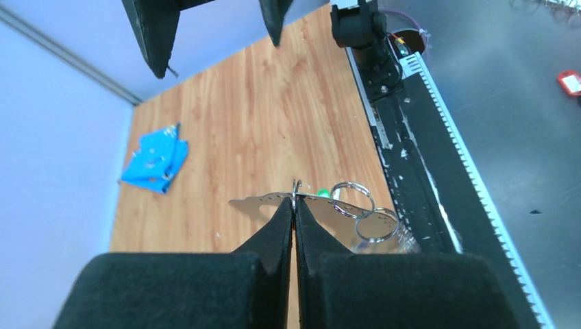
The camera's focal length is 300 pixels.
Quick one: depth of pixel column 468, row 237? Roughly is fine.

around 16 inches

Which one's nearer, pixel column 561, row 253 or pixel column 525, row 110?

pixel column 561, row 253

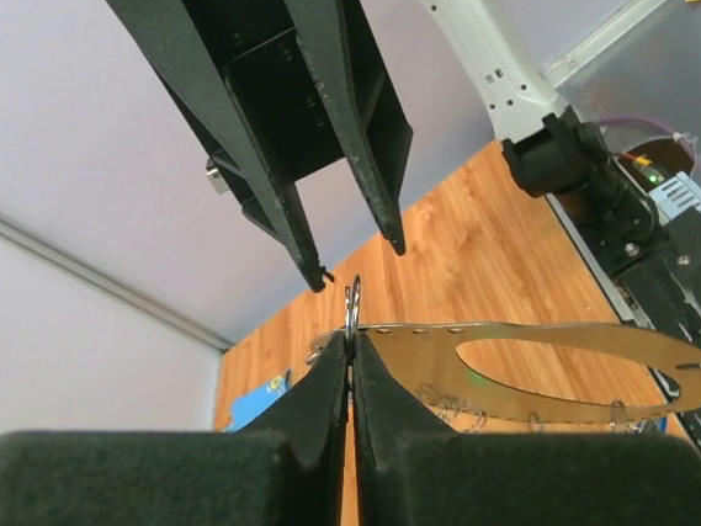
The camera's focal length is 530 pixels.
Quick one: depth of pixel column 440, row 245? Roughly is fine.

around 31 inches

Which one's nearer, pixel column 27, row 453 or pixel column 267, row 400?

pixel column 27, row 453

